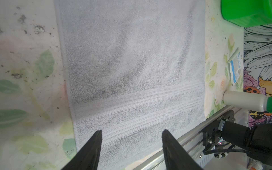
Teleop check — nudging the hand 13 centimetres forward, would it still be short of the white bottle at (244, 101)?
=> yes
How far across, left or right, is the white bottle at (244, 101) from the jaws? No need to be exact. Use a full sentence.
=> The side-to-side move that centers the gripper on the white bottle at (244, 101) is 35 centimetres to the right.
